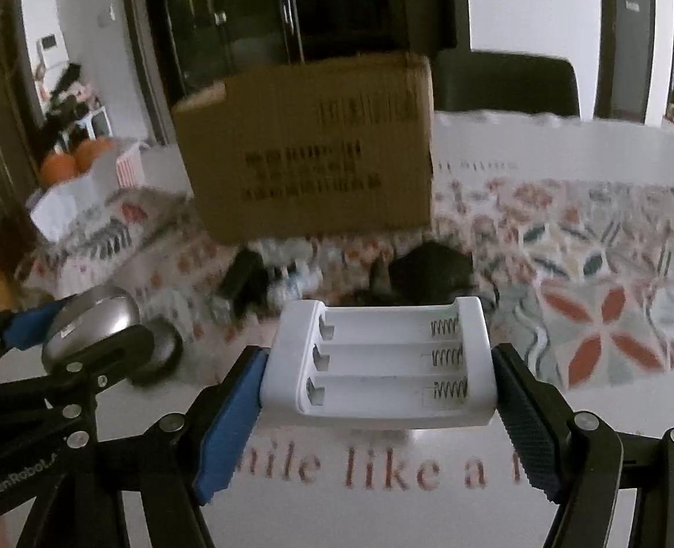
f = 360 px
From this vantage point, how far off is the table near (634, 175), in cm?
36.3 cm.
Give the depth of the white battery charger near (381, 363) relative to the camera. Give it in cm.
About 11.5 cm.
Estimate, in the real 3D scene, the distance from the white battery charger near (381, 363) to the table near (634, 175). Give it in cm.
About 50.0 cm.
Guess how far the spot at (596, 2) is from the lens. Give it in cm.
Close to 85.1 cm.
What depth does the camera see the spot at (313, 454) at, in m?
Roughly 0.189 m from the viewpoint.
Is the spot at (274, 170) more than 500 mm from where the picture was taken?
No.
